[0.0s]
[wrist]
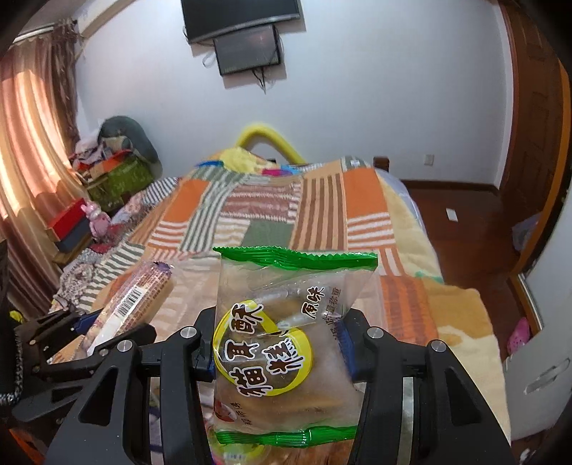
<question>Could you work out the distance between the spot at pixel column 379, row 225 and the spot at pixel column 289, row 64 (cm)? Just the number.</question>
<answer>123.4</answer>
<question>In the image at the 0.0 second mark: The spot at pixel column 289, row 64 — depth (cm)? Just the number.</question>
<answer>106.7</answer>
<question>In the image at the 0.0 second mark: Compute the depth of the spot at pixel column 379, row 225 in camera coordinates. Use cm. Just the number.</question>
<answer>43.8</answer>
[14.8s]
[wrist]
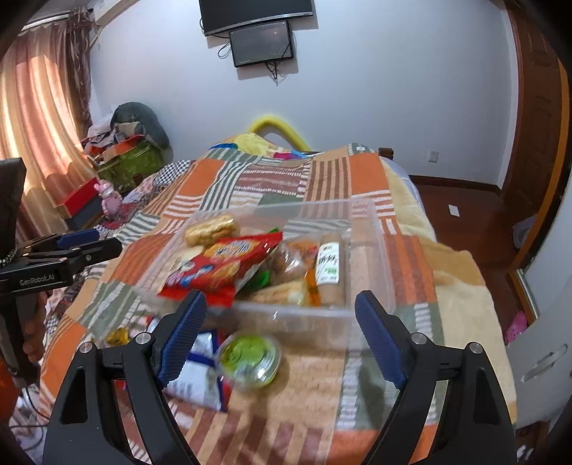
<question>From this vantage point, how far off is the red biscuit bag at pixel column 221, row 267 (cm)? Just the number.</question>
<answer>19.2</answer>
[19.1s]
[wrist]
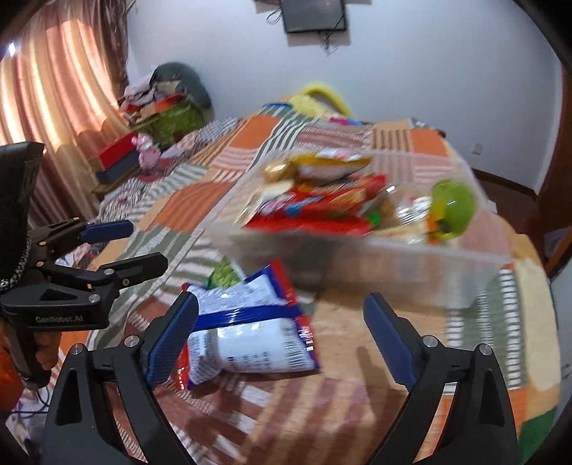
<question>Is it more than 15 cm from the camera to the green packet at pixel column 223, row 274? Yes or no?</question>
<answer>yes</answer>
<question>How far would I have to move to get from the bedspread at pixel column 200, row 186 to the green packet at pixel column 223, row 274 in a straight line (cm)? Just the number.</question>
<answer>31.7</answer>
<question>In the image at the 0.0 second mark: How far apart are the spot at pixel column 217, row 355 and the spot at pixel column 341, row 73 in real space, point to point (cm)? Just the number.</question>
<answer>151.7</answer>
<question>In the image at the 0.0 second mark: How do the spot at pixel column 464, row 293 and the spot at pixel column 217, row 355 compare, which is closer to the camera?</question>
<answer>spot at pixel column 217, row 355</answer>
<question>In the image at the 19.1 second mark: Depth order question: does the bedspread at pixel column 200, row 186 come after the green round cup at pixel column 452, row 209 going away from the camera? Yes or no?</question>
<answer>yes</answer>
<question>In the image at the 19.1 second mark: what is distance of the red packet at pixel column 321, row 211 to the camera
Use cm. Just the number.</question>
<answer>13.8</answer>
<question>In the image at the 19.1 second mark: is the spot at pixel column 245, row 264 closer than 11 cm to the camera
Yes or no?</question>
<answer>no</answer>
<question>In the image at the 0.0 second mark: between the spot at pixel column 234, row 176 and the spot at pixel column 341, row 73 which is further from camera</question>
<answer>spot at pixel column 341, row 73</answer>
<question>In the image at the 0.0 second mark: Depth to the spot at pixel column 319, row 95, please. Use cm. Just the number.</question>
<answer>118.5</answer>
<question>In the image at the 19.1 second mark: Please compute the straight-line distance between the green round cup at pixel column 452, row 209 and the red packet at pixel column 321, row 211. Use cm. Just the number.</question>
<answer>11.7</answer>
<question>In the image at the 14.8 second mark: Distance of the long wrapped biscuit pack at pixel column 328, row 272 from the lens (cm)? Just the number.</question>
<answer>21.9</answer>
